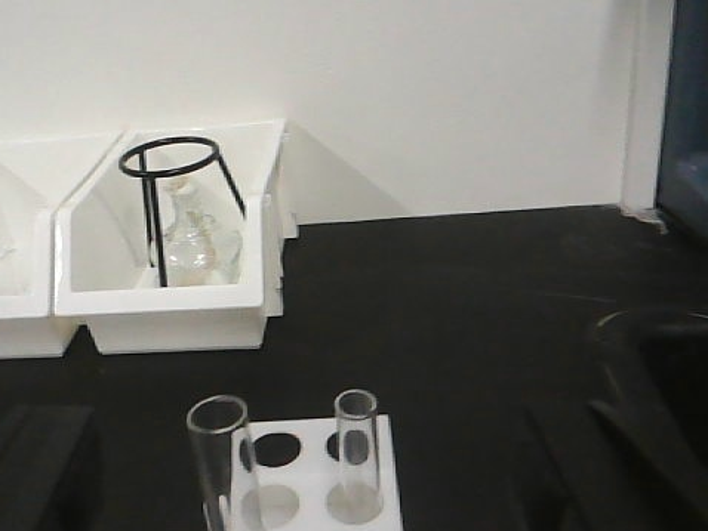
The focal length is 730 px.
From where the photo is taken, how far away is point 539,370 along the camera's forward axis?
20.30 inches

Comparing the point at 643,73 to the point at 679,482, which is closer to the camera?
the point at 679,482

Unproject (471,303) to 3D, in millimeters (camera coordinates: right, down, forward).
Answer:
(93, 31, 591)

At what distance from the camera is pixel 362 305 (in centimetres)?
60.1

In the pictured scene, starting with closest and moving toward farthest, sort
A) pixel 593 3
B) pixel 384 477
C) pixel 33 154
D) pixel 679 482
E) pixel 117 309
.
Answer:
pixel 679 482, pixel 384 477, pixel 117 309, pixel 593 3, pixel 33 154

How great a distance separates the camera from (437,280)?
626 mm

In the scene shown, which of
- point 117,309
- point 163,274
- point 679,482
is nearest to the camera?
point 679,482

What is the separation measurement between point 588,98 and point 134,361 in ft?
1.50

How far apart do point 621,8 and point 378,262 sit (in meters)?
0.30

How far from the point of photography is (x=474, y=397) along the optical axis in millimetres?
495

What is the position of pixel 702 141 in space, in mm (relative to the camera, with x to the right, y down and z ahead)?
(302, -109, 665)

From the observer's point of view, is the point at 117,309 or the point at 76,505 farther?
the point at 117,309

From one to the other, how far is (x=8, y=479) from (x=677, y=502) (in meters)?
0.08

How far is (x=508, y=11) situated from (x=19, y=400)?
1.654 feet

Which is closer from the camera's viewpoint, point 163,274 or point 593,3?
point 163,274

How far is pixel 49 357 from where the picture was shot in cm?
56.7

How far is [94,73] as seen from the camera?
66.9 cm

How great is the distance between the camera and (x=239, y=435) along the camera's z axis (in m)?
0.21

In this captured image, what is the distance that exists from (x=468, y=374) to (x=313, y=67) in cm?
31.8

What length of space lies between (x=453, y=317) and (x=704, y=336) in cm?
17.2

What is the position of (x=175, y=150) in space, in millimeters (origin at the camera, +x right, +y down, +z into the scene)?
(-151, -98, 615)

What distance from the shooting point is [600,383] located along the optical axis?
500 mm

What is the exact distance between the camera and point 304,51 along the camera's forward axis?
25.92 inches
